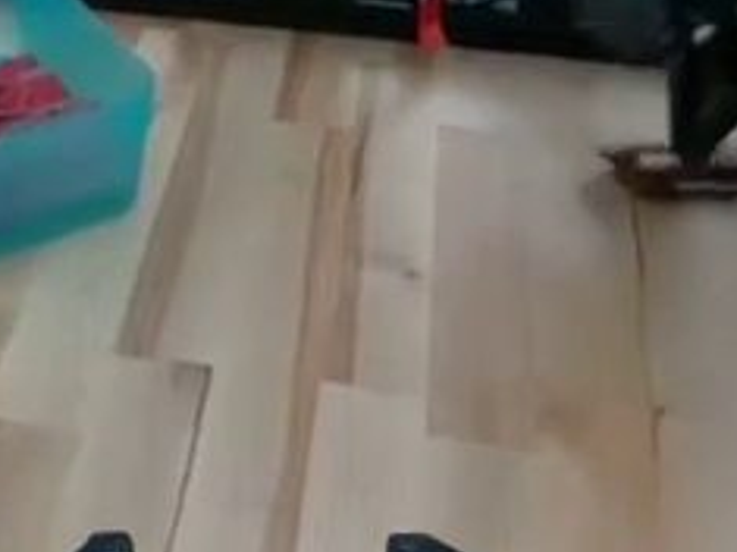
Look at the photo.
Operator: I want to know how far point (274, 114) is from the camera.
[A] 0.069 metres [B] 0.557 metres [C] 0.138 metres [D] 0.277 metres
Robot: [B]
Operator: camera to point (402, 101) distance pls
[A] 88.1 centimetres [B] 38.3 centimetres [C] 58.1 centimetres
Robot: [C]
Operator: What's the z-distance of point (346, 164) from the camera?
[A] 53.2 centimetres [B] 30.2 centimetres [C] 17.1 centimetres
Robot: [A]
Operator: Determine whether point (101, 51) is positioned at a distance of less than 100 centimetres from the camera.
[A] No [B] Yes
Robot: [B]
